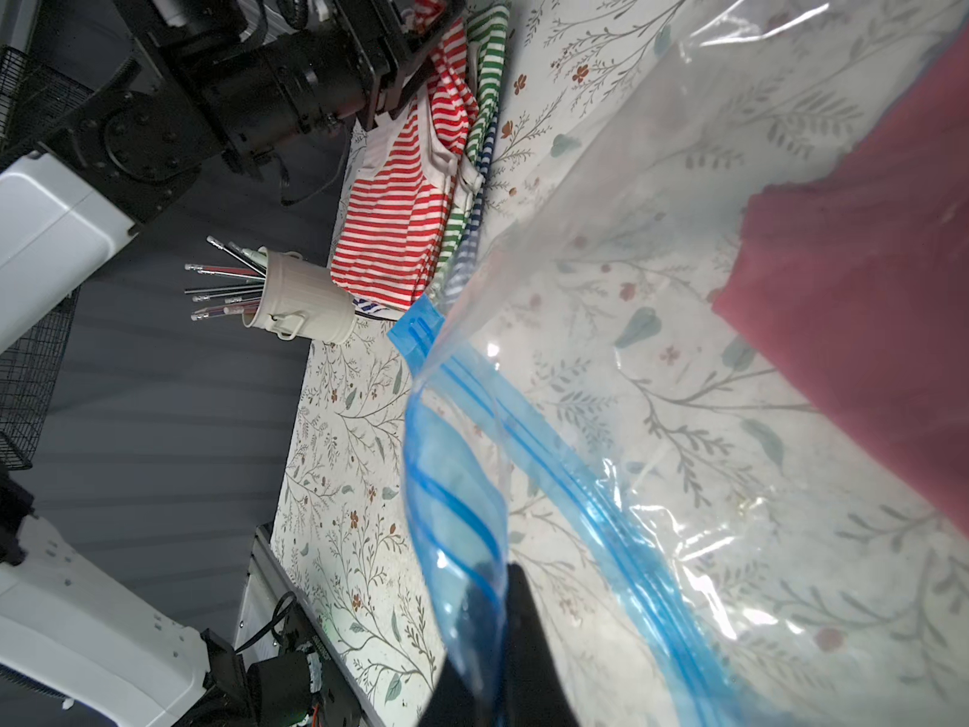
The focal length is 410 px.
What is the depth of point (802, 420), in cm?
18.6
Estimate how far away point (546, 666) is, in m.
0.067
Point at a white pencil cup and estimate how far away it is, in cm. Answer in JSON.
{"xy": [305, 306], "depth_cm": 48.5}
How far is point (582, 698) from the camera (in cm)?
23.8
